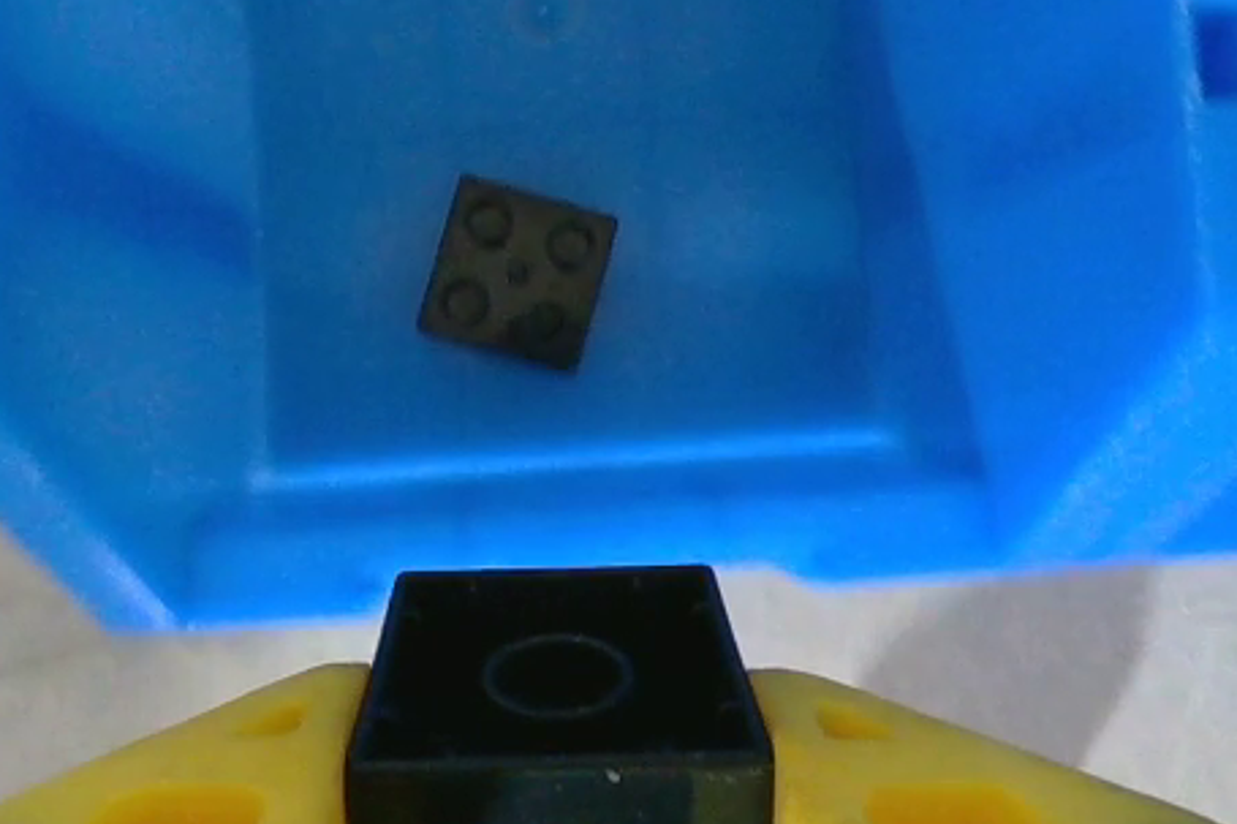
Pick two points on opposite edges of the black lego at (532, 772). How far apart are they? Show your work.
Actual span ≈ 2.9 cm
Edges: (346, 775), (773, 769)
Apparent span = √((773 − 346)² + (775 − 769)²) = 427 px
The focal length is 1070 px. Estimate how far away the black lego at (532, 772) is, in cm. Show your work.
Distance = focal length × actual span / apparent span = 1070 × 2.9 / 427 = 7.3 cm
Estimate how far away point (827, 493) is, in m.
0.17
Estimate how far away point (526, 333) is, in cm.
20.3
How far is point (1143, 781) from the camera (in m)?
0.22
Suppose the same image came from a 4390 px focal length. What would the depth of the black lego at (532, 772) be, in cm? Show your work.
Distance = focal length × actual span / apparent span = 4390 × 2.9 / 427 = 29.8 cm
